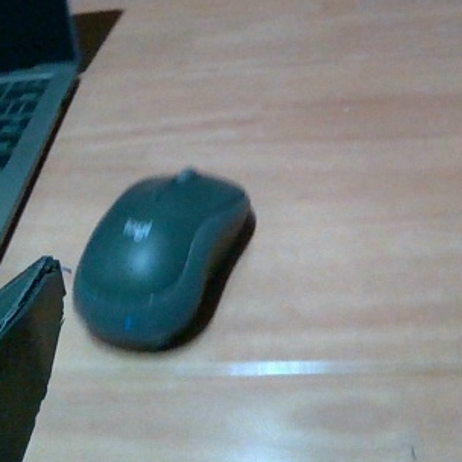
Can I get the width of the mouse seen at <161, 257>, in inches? 2.0 in
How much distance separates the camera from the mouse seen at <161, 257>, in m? 0.233 m
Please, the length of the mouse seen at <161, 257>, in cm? 8.4 cm
